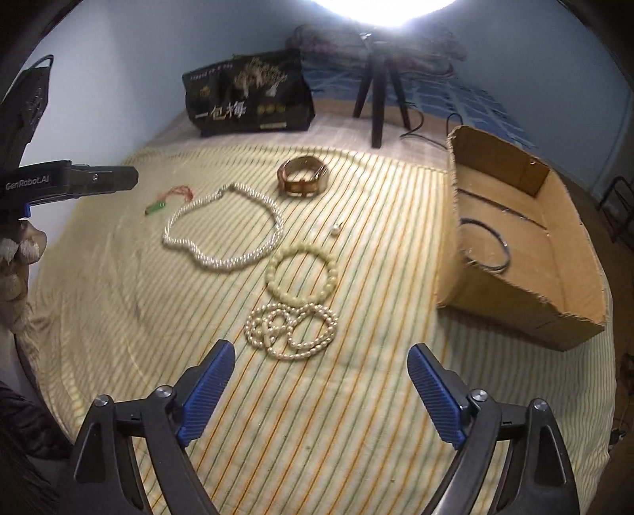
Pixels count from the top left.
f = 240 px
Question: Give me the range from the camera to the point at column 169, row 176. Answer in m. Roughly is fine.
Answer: About 0.31 m from the camera.

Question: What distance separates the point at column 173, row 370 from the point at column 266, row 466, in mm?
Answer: Close to 103 mm.

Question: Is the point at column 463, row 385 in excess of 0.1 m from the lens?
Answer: no

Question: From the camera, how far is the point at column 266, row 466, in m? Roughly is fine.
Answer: 0.12 m from the camera.

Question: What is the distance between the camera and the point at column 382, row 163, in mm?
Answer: I'd estimate 286 mm.

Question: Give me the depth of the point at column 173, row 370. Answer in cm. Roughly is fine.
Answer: Its depth is about 16 cm.

